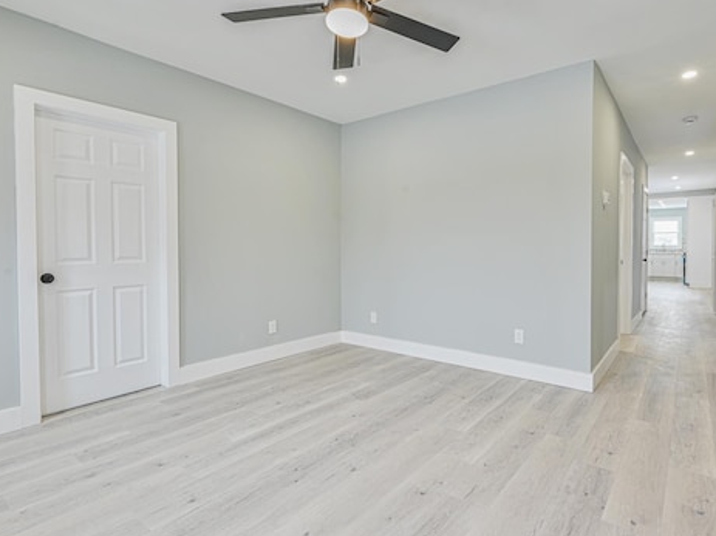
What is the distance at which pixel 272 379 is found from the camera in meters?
3.65

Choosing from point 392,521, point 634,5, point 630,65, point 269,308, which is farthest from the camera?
point 269,308

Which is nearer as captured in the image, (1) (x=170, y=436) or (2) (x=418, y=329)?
(1) (x=170, y=436)

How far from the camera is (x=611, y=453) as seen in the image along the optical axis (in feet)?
7.23

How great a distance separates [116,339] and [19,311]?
0.66 metres

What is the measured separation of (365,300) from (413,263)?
78 centimetres

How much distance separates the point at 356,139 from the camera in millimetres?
4710

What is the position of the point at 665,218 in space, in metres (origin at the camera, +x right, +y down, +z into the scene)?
(9.80, -1.57, 12.31)

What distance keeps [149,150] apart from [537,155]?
3121mm

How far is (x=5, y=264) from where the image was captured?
108 inches

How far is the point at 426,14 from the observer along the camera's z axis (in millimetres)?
2463

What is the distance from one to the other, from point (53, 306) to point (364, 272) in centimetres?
272

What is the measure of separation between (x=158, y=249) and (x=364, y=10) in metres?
2.47

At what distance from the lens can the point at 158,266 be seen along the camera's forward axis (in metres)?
3.51

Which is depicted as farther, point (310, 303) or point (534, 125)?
point (310, 303)

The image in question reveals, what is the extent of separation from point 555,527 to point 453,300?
94.4 inches

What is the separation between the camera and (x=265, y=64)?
327cm

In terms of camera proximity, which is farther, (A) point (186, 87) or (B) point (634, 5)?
(A) point (186, 87)

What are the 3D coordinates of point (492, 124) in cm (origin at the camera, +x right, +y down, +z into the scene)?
(121, -128, 358)

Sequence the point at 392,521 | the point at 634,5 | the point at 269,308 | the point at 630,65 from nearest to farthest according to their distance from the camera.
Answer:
the point at 392,521, the point at 634,5, the point at 630,65, the point at 269,308

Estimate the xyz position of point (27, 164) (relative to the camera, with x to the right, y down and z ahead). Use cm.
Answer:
(-203, -65, 278)

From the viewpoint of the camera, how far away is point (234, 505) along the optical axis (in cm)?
194

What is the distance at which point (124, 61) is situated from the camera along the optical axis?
3.17m
